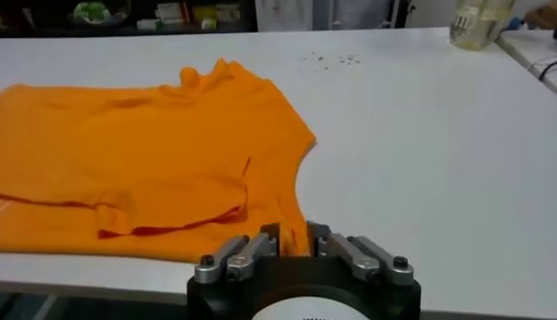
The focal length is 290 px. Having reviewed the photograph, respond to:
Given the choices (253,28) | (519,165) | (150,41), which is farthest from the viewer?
(253,28)

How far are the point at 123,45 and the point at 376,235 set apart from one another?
69.5 centimetres

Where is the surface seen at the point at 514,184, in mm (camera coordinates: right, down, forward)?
(248, 25, 303)

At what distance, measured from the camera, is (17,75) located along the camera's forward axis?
1.920 ft

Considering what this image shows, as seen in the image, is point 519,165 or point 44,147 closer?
point 519,165

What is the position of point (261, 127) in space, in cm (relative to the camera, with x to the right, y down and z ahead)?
(-2.4, -4.4, 39.9)

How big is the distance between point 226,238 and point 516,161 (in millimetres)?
331

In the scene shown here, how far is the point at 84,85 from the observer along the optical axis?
534 mm

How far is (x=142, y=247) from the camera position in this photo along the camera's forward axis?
270mm

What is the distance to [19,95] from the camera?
51.3 cm

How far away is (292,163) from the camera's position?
1.129 feet

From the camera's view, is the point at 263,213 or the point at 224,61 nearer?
the point at 263,213

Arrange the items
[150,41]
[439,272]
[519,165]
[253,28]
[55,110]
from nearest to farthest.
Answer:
1. [439,272]
2. [519,165]
3. [55,110]
4. [150,41]
5. [253,28]

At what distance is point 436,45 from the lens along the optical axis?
0.57 meters

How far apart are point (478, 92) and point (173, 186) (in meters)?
0.45

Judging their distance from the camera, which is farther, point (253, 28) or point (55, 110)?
point (253, 28)

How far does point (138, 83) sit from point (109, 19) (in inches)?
62.92

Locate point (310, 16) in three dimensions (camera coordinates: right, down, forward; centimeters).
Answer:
(16.9, -76.5, 155.0)

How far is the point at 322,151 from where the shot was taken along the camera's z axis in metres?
0.36

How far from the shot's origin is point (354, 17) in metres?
1.84

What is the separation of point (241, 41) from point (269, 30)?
42.00 inches

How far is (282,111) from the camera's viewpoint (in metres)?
0.42

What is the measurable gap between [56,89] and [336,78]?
0.50 m
